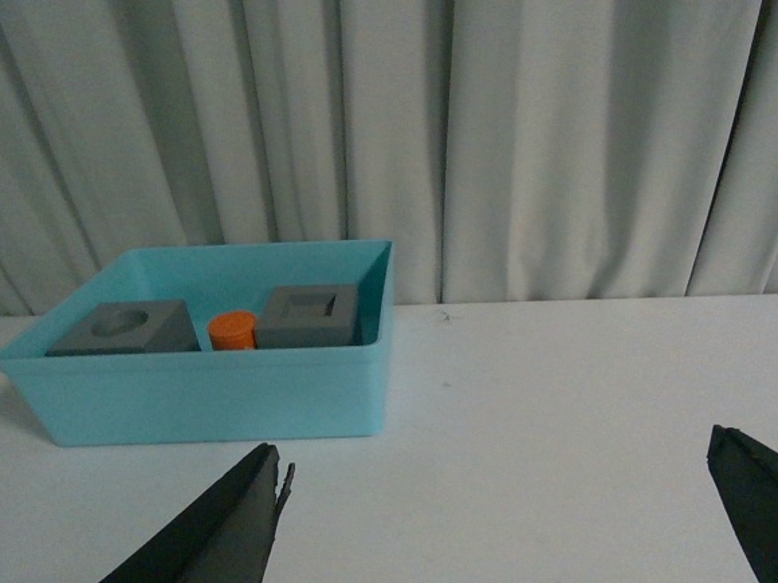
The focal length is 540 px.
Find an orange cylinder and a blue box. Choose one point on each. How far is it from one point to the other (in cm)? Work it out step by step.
Orange cylinder: pixel (231, 329), depth ≈ 49.6 cm
Blue box: pixel (272, 394), depth ≈ 45.4 cm
Difference in the image plane ≈ 7.6 cm
Depth difference = 49.6 − 45.4 = 4.2 cm
Distance = √(difference in the image plane² + depth difference²) = √(7.6² + 4.2²) = 8.7 cm
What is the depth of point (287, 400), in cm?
45.8
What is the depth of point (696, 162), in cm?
58.8
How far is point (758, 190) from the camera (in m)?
0.606
